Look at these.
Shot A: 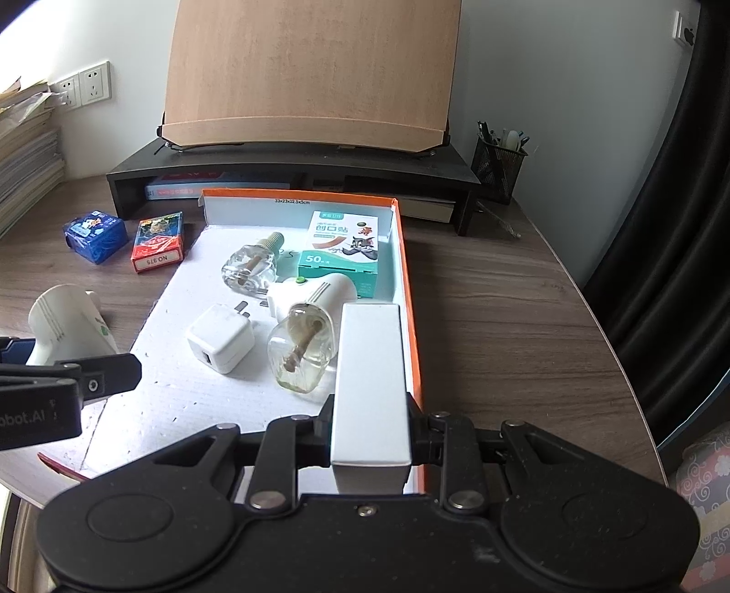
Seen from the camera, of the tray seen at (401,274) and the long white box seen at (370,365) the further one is the tray.
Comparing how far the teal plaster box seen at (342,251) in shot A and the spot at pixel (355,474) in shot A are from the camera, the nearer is the spot at pixel (355,474) in shot A.
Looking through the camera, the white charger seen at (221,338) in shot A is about 22.5 cm away.
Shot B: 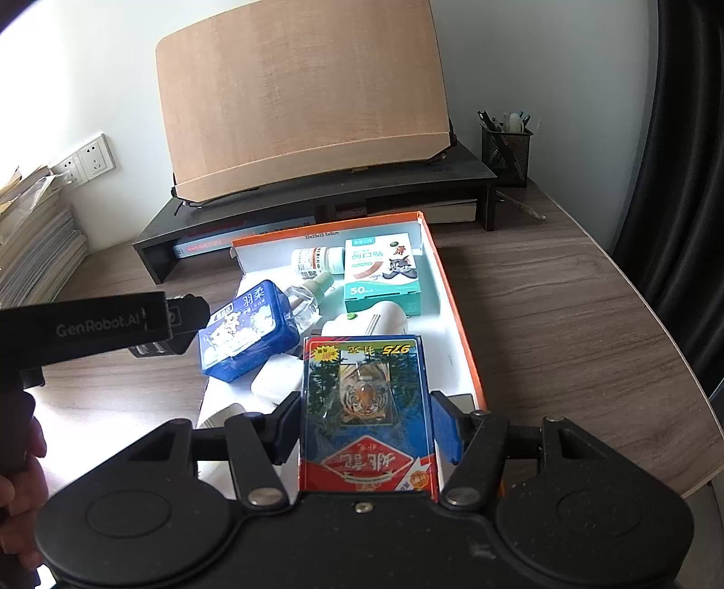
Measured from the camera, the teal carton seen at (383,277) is 31.4 cm away.
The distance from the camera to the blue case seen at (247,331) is 26.6 cm.
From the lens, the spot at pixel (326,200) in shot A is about 35.9 cm away.
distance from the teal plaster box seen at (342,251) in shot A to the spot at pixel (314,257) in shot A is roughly 2.7 cm
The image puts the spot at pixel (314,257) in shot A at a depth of 29.3 cm.
